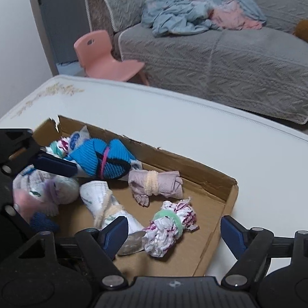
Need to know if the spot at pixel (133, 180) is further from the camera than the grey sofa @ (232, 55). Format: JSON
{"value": false}
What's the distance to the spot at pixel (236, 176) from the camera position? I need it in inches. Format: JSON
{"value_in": 9.4}
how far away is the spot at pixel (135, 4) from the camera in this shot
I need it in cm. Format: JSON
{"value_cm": 99.0}
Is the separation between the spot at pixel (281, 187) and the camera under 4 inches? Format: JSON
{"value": false}
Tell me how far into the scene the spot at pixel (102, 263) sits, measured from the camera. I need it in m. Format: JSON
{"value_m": 0.064}
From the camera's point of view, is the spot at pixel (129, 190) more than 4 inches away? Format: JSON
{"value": true}
